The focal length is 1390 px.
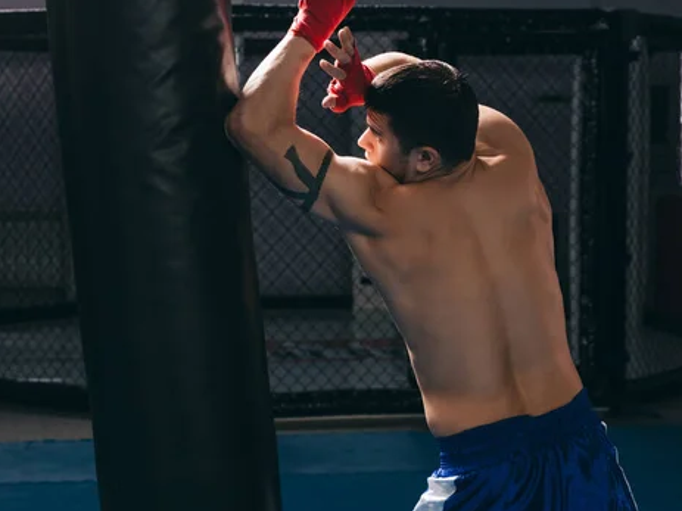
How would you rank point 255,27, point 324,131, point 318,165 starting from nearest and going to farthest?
point 318,165
point 255,27
point 324,131

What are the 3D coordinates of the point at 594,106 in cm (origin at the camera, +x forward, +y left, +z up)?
(709, -129, 76)

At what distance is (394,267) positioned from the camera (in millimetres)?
2798

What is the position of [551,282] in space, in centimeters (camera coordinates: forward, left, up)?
(292, -44, -6)

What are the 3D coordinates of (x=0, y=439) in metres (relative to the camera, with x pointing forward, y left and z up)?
(6.94, 1.69, -0.91)

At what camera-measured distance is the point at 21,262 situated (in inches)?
403

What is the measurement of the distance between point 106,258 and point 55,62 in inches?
16.1

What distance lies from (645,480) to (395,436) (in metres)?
1.32

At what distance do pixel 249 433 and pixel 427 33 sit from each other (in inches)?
170

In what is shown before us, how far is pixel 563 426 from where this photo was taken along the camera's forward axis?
9.55 feet

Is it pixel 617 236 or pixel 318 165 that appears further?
pixel 617 236

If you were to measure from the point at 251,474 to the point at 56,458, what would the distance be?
3.54 m

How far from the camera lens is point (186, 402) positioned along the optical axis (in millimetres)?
2762

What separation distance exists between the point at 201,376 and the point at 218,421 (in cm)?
10

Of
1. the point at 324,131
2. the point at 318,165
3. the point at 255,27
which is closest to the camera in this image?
the point at 318,165

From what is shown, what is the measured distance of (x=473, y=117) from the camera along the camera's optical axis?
277cm

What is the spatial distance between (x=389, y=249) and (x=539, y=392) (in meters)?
0.45

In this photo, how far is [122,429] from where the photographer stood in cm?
279

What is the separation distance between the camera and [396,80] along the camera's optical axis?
274 cm

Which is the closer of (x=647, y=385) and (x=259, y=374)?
(x=259, y=374)

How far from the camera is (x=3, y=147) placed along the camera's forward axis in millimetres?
10162

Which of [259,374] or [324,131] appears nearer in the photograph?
[259,374]

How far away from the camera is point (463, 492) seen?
286 centimetres
